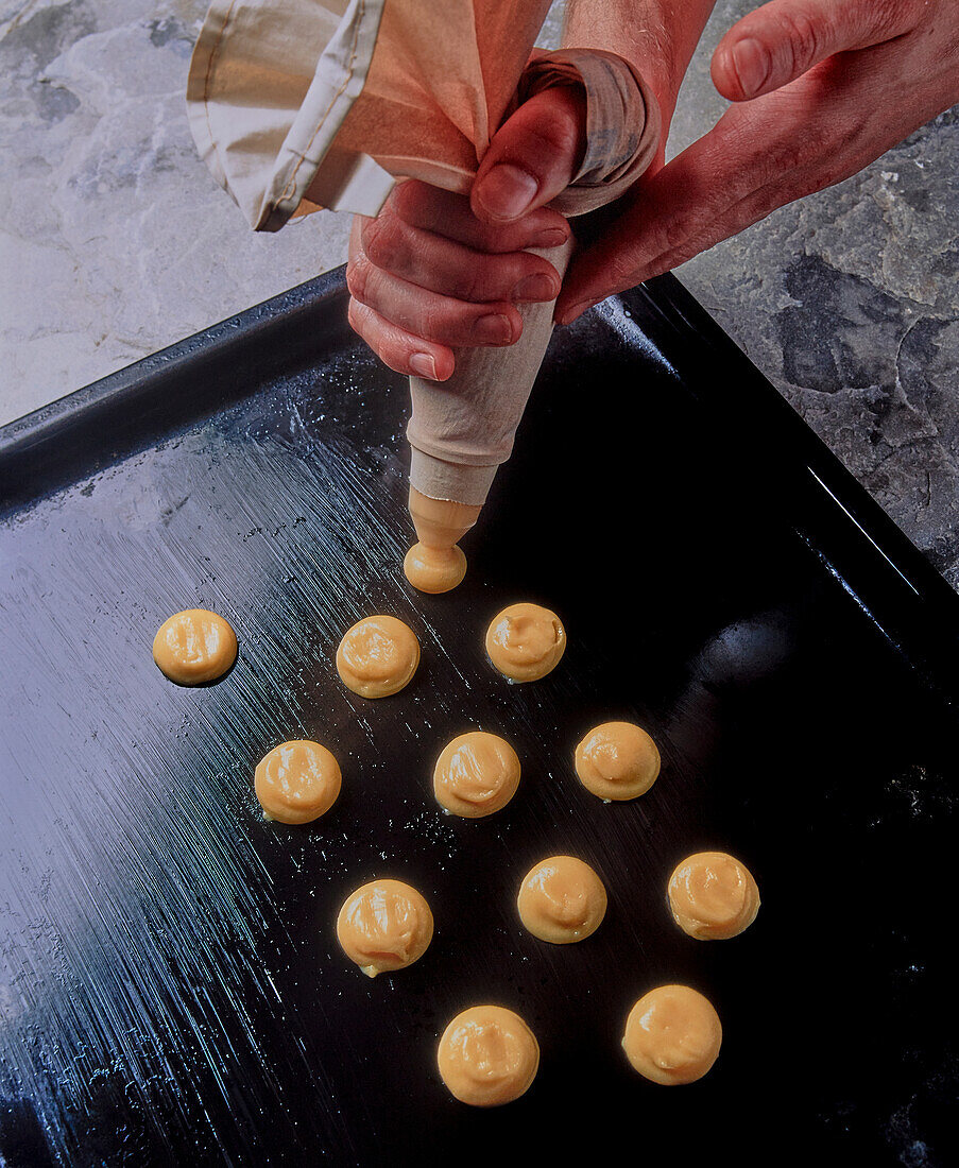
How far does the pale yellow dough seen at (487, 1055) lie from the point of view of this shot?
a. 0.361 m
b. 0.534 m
b
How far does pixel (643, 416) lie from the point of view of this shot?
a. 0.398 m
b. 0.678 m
b
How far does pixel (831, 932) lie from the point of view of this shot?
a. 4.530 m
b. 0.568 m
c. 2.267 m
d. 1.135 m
b
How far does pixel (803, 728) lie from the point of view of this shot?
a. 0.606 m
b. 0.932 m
a
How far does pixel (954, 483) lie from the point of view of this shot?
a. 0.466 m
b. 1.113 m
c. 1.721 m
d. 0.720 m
d
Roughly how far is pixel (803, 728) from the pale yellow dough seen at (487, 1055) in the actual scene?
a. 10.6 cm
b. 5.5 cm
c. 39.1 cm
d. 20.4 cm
d
